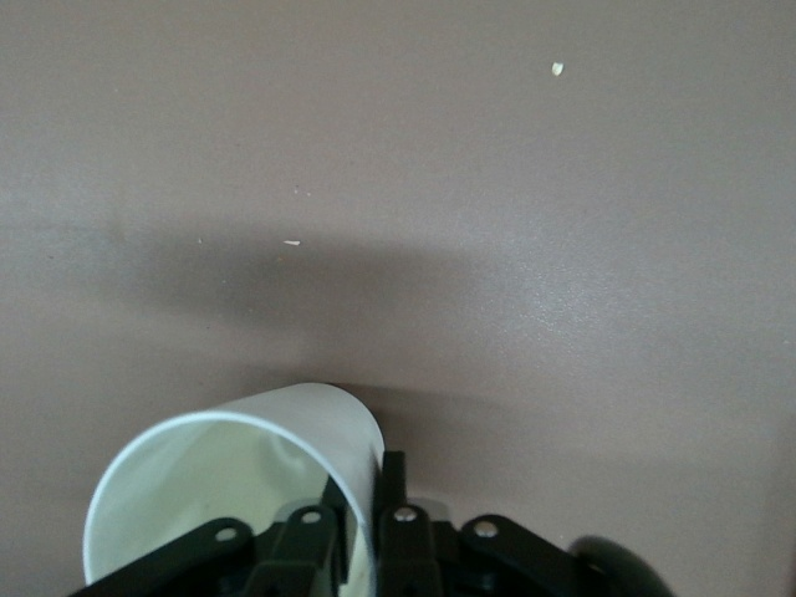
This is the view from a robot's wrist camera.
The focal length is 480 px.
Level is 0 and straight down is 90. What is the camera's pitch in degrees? roughly 87 degrees
